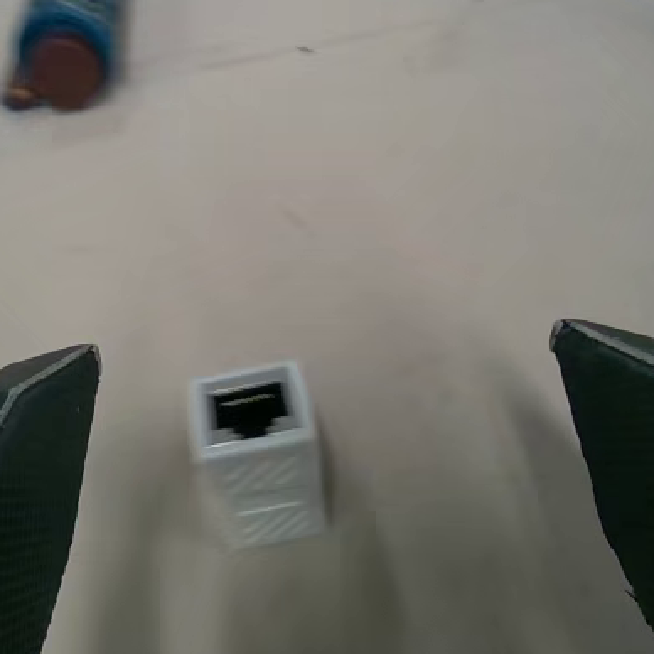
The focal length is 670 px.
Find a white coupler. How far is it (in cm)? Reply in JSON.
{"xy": [258, 450], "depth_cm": 10.9}
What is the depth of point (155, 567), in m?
0.124
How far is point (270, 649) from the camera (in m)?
0.112
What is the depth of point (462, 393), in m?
0.141
